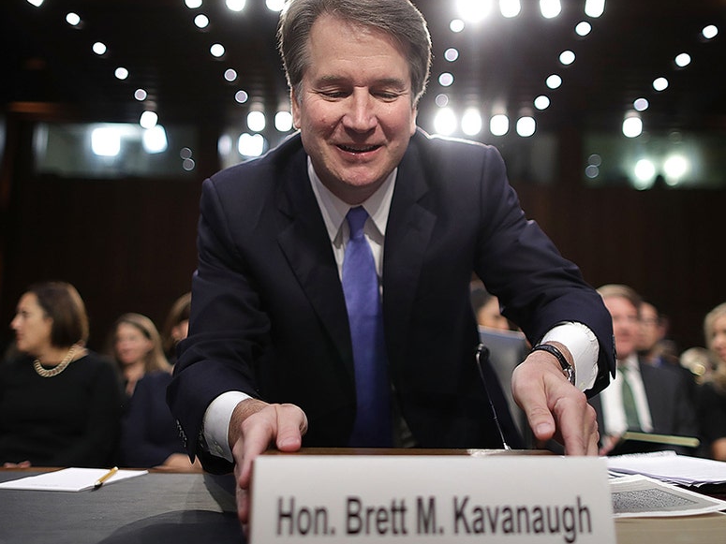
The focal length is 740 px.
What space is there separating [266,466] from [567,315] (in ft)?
2.10

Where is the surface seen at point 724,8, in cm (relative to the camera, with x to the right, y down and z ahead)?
(299, -218, 604)

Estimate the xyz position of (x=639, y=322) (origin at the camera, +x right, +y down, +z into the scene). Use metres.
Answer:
(1.30, 0.24, 3.45)

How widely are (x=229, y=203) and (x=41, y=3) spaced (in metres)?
5.84

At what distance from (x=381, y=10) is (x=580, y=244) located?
8.56 m

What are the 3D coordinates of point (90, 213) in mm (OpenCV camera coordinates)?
(-3343, -714, 9264)

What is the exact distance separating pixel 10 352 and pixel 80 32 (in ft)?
14.1

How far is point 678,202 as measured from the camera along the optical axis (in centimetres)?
935

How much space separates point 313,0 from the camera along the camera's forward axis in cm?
116

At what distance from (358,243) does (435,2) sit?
5.18 m

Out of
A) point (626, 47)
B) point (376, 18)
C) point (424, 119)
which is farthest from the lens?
point (424, 119)

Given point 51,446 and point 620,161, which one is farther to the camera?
point 620,161

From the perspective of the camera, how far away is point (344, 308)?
3.94 ft

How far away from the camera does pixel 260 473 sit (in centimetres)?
57

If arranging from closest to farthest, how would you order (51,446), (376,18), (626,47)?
1. (376,18)
2. (51,446)
3. (626,47)

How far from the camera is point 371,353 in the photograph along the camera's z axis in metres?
1.26

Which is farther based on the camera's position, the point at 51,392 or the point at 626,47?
the point at 626,47

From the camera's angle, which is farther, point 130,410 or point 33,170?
point 33,170

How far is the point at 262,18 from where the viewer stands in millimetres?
6397

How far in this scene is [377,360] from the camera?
1.26m

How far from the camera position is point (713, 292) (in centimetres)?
914

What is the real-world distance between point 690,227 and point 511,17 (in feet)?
15.2

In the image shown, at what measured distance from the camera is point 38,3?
6.01 meters
